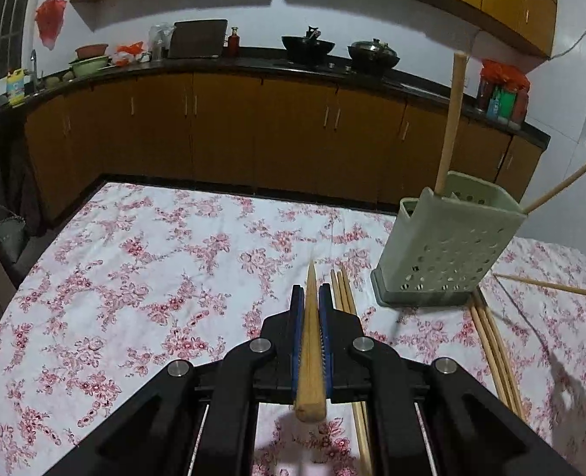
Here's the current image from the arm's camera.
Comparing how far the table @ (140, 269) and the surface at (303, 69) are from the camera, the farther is the surface at (303, 69).
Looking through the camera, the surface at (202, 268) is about 294 mm away.
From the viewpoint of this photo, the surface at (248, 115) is 1304 mm away.
